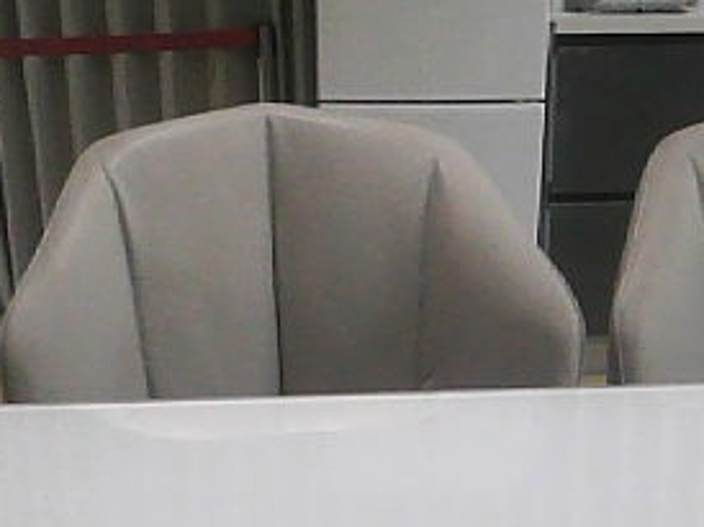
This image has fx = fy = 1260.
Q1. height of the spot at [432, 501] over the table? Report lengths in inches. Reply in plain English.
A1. It's 0.0in up.

